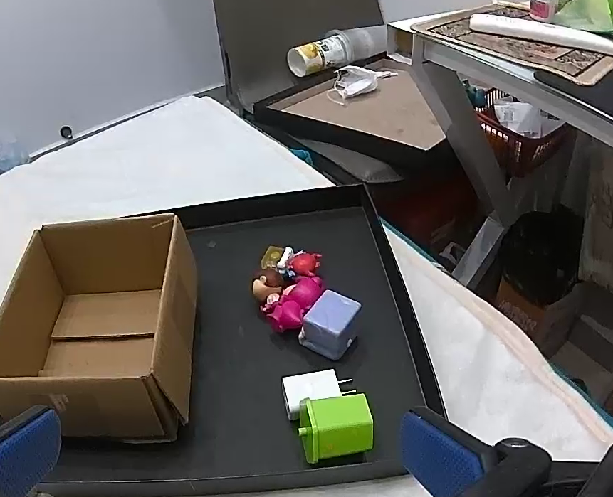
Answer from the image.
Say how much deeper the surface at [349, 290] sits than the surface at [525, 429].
Relative to the camera, the surface at [349, 290] is deeper than the surface at [525, 429] by 139mm.
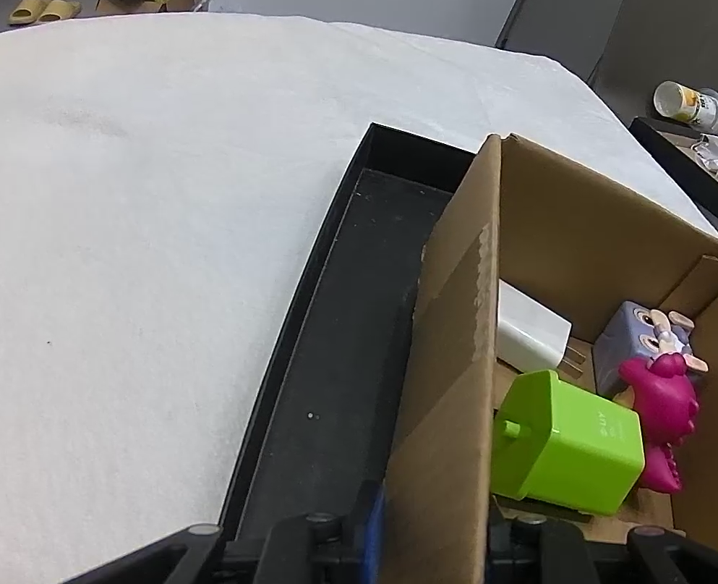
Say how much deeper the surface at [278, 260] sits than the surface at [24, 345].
Relative to the camera, the surface at [278, 260] is deeper than the surface at [24, 345] by 69mm.
